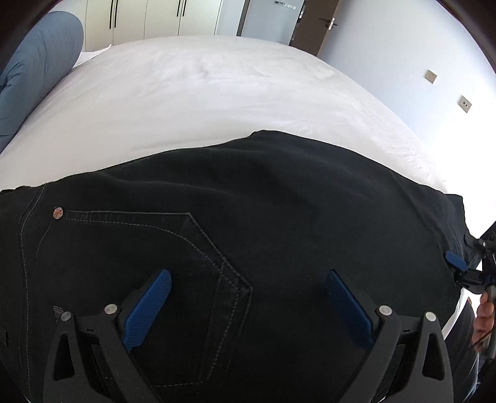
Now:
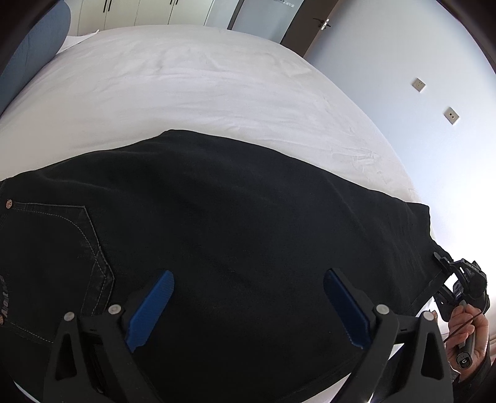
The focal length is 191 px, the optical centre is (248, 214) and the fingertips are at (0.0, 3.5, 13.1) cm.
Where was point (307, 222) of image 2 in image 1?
[391, 214]
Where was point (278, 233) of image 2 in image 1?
[376, 225]
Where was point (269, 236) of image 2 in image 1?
[372, 228]
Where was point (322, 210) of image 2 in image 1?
[397, 203]
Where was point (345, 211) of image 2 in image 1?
[410, 204]
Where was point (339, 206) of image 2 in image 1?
[406, 199]
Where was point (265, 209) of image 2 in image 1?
[364, 204]
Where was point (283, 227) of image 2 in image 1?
[378, 219]
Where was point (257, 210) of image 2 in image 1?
[359, 205]
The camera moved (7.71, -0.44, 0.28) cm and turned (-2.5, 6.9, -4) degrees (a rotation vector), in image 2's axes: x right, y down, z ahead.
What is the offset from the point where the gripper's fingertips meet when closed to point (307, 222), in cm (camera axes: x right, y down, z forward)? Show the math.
Same point in image 1: (391, 214)
Lens distortion: too large to triangulate
Estimated depth: about 17.8 cm
Right of the camera: about 5.8 cm
Down from the camera: about 0.8 cm
From the fingertips = (right, down, depth) - fingertips = (5.8, 0.8, 17.8) - (0.0, 3.5, 13.1) = (5.8, -2.7, 4.7) cm
Would the fingertips close on that exact spot? no
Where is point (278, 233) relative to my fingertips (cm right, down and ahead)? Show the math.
Same point in image 1: (376, 225)
Lens distortion: too large to triangulate
Estimated depth: about 16.2 cm
Right of the camera = (x - centre x) * depth / focal length = (278 - 248) * 16.2 / 191 = 2.5 cm
Down from the camera = (y - centre y) * depth / focal length = (233 - 214) * 16.2 / 191 = 1.6 cm
From the fingertips = (right, down, depth) - fingertips = (2.5, 1.6, 16.2) - (0.0, 3.5, 13.1) = (2.5, -1.9, 3.1) cm
Would the fingertips close on that exact spot? no
